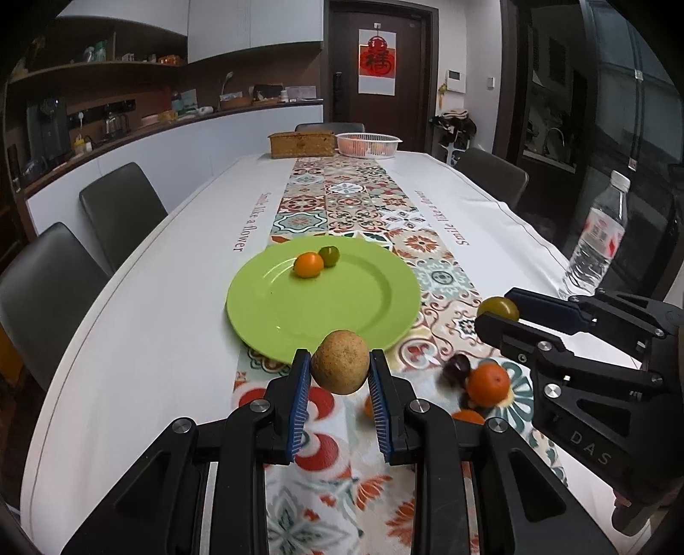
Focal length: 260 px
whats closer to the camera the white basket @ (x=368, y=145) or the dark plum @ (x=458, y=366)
the dark plum
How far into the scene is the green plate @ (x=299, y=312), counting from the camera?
28.2 centimeters
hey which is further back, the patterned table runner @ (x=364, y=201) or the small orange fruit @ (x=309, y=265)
the patterned table runner
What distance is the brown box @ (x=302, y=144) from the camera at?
89.2 centimeters
